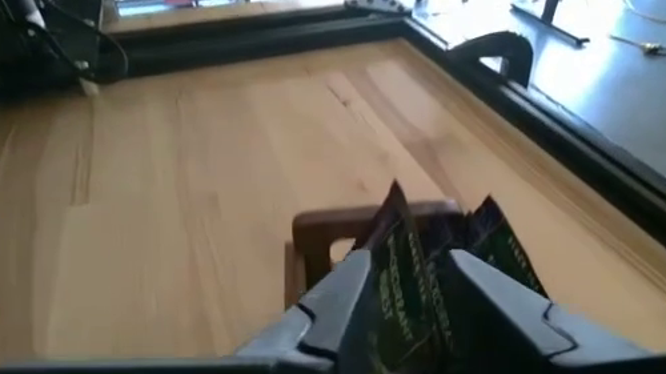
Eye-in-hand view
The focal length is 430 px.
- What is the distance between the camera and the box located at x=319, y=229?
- 16.8 cm
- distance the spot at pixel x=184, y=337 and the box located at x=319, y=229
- 9.2 cm
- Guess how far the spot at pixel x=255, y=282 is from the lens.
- 22.9 cm
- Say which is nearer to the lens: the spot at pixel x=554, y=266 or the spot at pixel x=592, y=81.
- the spot at pixel x=554, y=266
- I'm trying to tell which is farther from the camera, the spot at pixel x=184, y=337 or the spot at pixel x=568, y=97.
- the spot at pixel x=568, y=97
